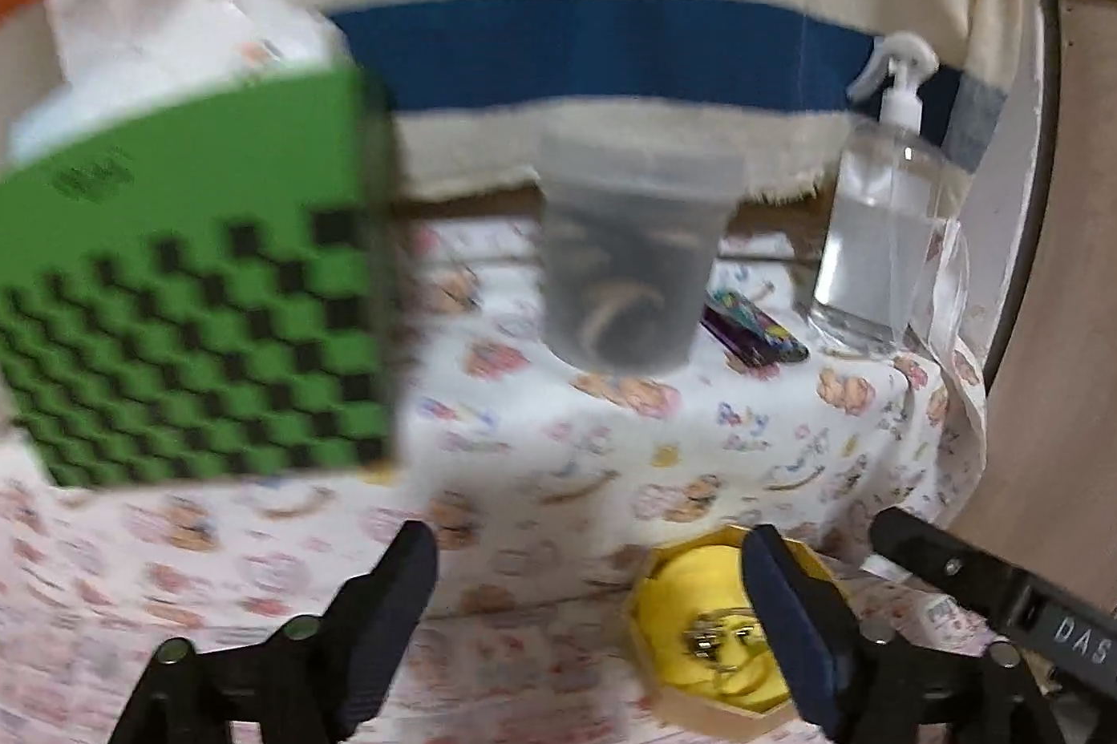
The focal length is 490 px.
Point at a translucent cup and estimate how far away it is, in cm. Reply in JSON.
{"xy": [629, 281], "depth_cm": 20.3}
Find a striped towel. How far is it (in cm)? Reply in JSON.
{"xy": [588, 48], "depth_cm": 21.2}
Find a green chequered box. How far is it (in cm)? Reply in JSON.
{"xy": [188, 329], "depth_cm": 11.3}
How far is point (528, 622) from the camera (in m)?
0.261
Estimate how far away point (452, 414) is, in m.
0.193
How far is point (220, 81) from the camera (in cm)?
9.8
